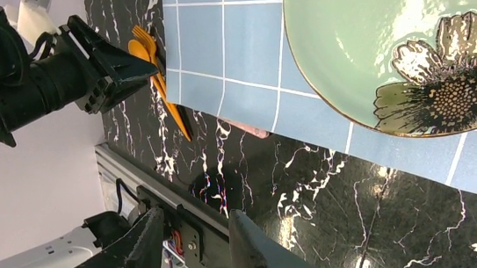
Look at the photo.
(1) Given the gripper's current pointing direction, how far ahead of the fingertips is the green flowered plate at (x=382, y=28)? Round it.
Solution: About 16 cm
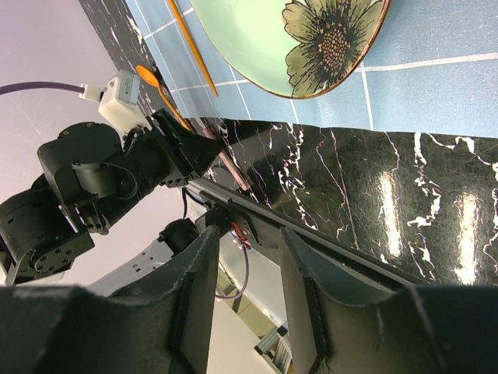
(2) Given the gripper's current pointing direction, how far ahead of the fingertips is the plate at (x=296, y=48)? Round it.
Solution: About 15 cm
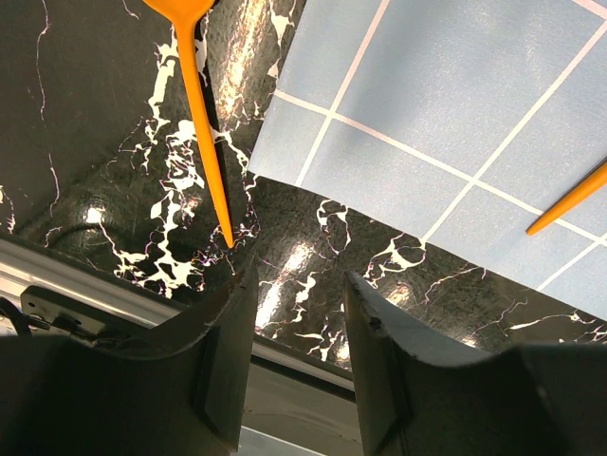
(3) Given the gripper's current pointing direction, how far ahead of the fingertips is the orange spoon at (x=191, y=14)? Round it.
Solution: About 9 cm
